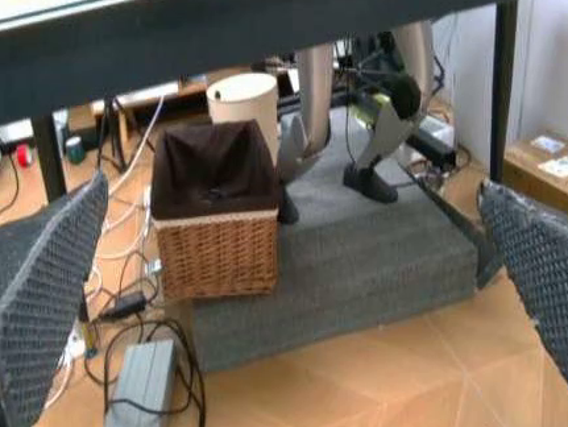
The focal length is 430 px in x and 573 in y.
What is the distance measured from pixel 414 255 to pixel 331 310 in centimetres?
26.0

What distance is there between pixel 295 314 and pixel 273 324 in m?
0.061

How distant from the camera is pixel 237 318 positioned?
3.553ft

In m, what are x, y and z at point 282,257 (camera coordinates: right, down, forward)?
(-0.007, 0.092, 1.234)

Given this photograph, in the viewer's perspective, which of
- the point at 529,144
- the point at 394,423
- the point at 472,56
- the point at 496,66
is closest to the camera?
the point at 394,423

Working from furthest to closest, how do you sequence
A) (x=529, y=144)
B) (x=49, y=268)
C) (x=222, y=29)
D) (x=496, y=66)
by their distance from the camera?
1. (x=529, y=144)
2. (x=496, y=66)
3. (x=222, y=29)
4. (x=49, y=268)

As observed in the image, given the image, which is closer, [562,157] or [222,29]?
[222,29]

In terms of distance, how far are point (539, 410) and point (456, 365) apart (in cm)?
17.2

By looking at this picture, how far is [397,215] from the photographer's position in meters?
1.335

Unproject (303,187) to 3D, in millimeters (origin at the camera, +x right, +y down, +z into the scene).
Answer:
(66, -72, 1506)

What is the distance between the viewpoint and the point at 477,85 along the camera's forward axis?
168.2cm

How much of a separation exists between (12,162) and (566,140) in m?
2.636

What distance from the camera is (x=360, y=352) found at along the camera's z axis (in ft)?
3.689

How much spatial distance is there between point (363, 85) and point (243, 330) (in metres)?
1.360

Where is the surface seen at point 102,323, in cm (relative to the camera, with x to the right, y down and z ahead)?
(-56.3, 25.4, 127.5)

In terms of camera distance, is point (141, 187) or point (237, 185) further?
point (141, 187)

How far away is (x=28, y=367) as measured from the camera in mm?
58

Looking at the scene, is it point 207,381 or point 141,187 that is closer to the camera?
point 207,381

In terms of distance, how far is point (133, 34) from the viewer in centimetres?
22.8

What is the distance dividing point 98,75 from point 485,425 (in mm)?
984

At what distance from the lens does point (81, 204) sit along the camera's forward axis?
0.076 m

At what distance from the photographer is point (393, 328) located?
1.174 metres

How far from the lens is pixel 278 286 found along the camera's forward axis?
3.768 feet
